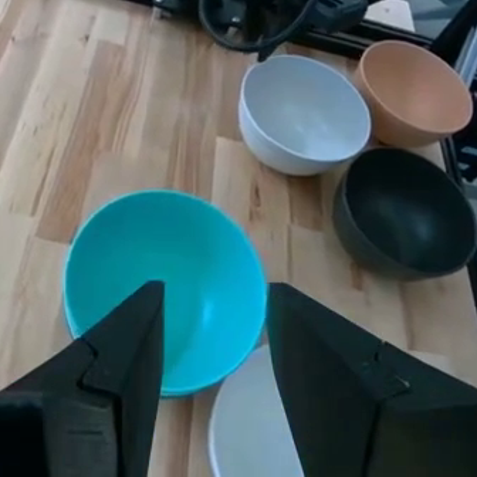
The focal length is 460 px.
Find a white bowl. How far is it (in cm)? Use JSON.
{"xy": [303, 110], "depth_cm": 55.9}
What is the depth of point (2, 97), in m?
0.514
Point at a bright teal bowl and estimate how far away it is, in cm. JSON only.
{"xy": [158, 236], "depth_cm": 38.4}
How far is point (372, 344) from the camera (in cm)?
7.4
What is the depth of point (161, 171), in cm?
51.3
